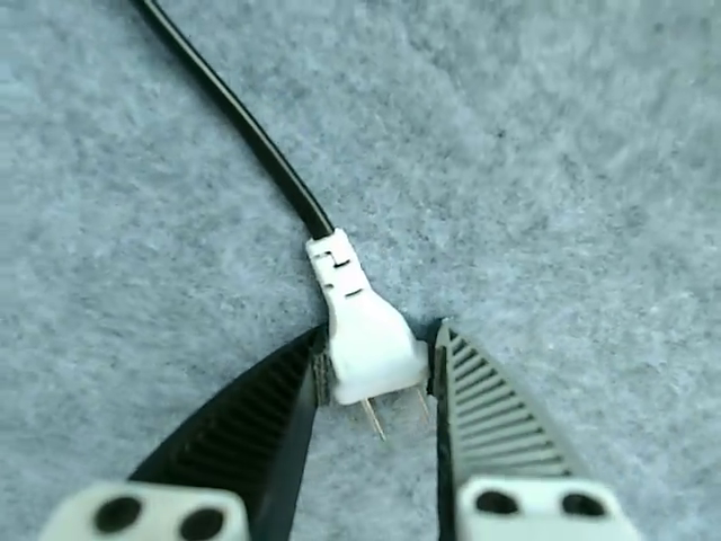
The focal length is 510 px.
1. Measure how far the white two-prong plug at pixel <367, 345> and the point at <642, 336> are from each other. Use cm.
Roughly 6.8 cm.
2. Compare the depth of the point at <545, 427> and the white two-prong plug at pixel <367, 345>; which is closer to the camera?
The point at <545, 427> is closer.
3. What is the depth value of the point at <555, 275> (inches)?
Depth: 4.7 in.
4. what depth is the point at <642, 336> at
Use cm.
Roughly 12.5 cm from the viewpoint.
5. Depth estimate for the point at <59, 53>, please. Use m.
I'd say 0.099 m.
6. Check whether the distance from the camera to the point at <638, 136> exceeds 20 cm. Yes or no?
no
